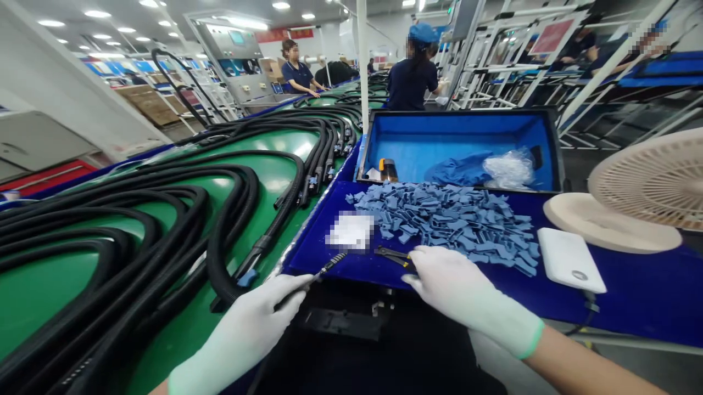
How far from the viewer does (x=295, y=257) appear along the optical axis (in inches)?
15.97

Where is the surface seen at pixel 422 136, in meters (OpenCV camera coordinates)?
(0.306, -0.378, 0.806)

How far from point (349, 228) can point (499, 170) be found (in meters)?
0.619

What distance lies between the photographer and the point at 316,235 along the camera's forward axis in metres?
0.439

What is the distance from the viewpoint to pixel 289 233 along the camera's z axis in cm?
52.6

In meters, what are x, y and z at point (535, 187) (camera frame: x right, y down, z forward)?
(0.615, -0.043, 0.590)

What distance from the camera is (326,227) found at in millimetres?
458

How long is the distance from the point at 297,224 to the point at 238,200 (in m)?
0.283

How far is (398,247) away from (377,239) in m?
0.053

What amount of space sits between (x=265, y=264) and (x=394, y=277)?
34.1 centimetres

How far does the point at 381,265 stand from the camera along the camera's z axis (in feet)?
1.203

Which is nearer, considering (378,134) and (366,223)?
(366,223)

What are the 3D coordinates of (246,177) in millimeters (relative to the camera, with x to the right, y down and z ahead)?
(-492, -119, 774)

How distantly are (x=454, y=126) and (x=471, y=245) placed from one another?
69.8 centimetres

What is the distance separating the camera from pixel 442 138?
806 mm

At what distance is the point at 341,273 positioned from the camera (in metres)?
0.366

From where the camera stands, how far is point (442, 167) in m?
0.721

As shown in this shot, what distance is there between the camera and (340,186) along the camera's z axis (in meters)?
0.603

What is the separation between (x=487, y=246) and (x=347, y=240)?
0.982 ft
